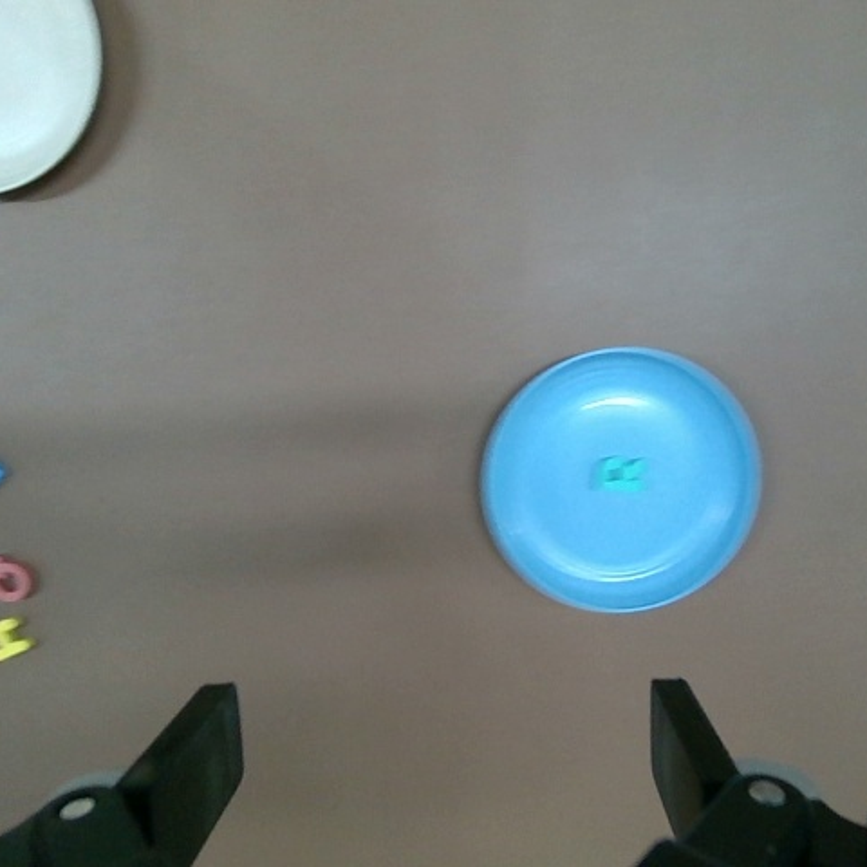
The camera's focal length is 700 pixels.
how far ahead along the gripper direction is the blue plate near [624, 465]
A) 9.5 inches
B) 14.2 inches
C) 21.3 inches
B)
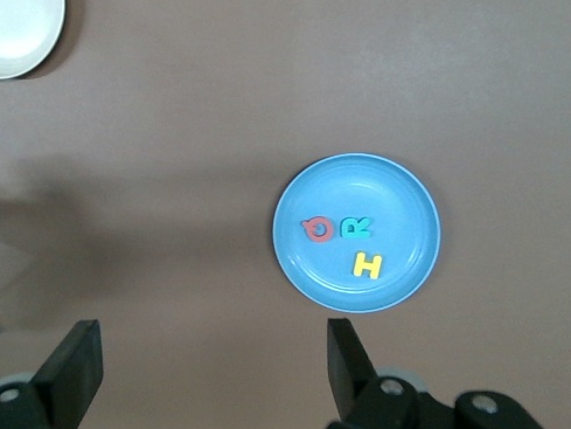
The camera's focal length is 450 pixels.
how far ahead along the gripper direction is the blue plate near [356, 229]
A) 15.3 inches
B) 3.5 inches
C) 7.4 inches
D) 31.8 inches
A)
